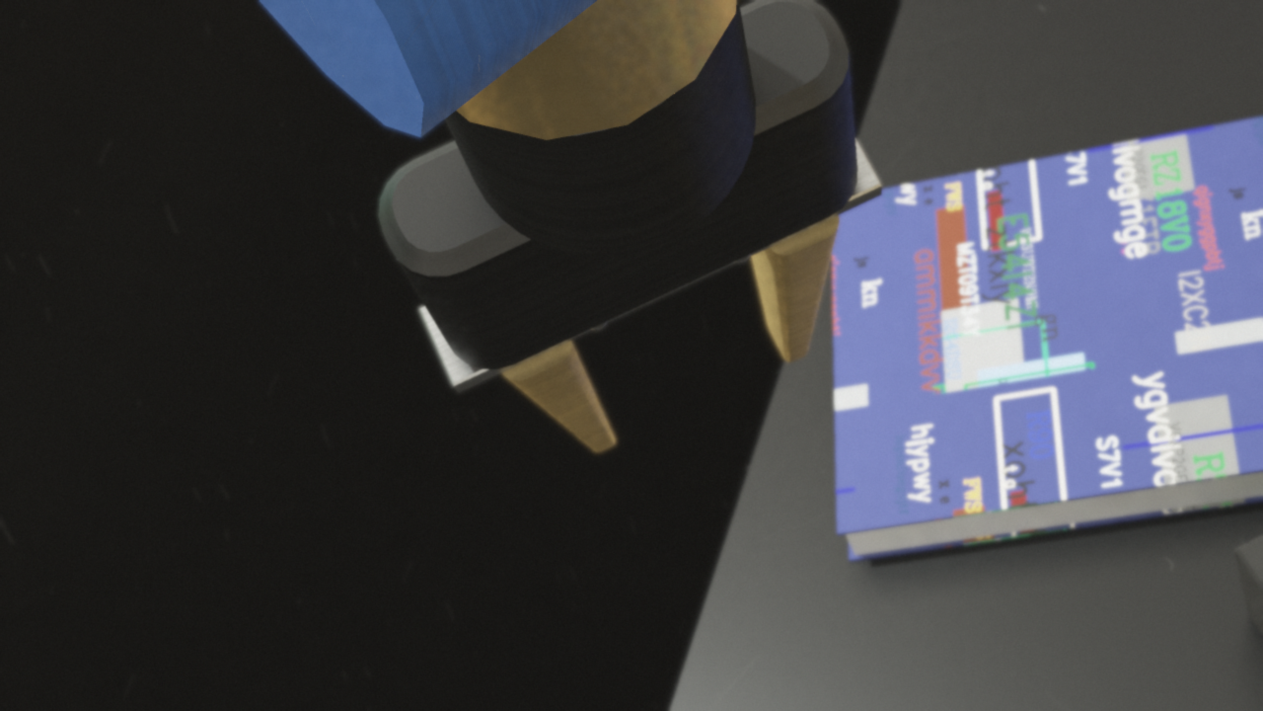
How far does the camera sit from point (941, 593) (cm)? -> approx. 72.6 centimetres
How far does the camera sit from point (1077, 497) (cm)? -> approx. 71.2 centimetres
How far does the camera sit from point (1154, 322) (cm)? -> approx. 74.4 centimetres
